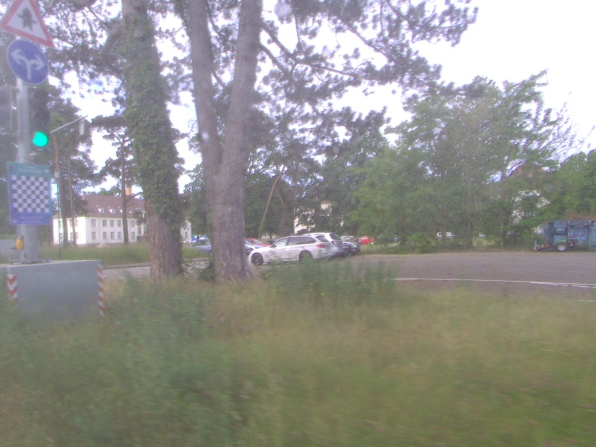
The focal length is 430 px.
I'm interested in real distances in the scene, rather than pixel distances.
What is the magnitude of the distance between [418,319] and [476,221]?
2419 cm

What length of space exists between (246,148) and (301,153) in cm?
543

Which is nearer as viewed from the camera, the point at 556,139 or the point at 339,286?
the point at 339,286

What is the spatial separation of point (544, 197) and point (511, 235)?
3451 mm

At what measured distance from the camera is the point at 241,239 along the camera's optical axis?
9108 millimetres

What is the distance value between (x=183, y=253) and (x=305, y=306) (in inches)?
158

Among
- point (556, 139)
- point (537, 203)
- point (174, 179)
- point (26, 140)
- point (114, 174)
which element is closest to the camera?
point (26, 140)

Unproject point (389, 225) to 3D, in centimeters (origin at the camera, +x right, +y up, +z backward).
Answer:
(575, -17, -2821)

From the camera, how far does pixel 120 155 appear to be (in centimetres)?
3762

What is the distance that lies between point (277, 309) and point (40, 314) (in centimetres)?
315

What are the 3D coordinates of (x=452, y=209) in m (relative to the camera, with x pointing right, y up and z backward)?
(8.85, 0.74, -25.87)

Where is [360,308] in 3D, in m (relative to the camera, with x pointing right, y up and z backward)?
(0.88, -1.16, -6.15)

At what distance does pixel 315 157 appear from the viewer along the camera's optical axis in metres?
15.1

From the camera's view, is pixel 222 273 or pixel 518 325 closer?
pixel 518 325

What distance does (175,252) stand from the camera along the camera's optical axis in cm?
878

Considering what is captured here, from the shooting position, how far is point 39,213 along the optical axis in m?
5.90

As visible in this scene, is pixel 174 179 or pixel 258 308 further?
pixel 174 179

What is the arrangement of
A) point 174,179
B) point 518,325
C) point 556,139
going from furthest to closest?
point 556,139 → point 174,179 → point 518,325

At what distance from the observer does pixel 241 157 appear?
9.29 metres

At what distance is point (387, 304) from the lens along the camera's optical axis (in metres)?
6.38

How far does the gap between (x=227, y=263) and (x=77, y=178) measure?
237 ft

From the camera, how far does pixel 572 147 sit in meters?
25.3

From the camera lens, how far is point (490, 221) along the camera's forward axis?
3062 cm
